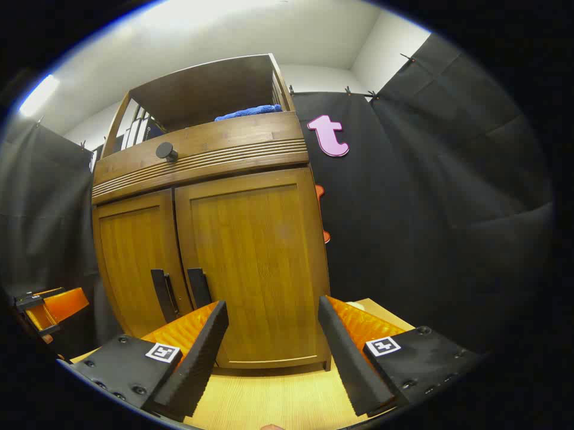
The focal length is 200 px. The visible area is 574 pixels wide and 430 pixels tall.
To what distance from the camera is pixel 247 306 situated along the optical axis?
33.0cm

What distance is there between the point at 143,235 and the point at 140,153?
230 millimetres

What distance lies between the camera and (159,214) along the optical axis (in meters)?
0.337

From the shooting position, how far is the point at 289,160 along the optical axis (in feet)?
1.190

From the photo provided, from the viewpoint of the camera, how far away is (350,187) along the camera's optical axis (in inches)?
37.22

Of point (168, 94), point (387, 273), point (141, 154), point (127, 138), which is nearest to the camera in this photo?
point (141, 154)

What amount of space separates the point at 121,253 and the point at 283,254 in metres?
0.383

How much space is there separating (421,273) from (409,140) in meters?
0.816

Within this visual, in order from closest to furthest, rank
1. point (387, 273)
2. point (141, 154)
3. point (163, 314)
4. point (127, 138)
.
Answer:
point (163, 314) → point (141, 154) → point (127, 138) → point (387, 273)

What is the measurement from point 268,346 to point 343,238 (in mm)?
713

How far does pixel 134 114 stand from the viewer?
0.515 meters

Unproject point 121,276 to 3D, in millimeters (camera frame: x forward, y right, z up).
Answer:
(310, -397, -169)

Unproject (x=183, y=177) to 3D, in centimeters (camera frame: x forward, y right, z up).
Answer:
(34.2, -20.9, 9.0)

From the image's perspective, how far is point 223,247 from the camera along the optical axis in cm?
33.8

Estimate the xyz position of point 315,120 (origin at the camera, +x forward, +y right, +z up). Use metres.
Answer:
(0.968, 0.179, 0.609)

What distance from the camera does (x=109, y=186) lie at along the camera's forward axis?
318 mm

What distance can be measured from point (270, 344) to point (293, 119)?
0.573 meters

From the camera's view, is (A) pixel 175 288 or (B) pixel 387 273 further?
(B) pixel 387 273

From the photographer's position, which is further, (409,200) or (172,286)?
(409,200)

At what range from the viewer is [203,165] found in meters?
0.350

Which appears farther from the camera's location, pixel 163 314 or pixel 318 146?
pixel 318 146

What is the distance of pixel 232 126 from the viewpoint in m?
0.374

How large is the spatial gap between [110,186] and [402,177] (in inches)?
50.11
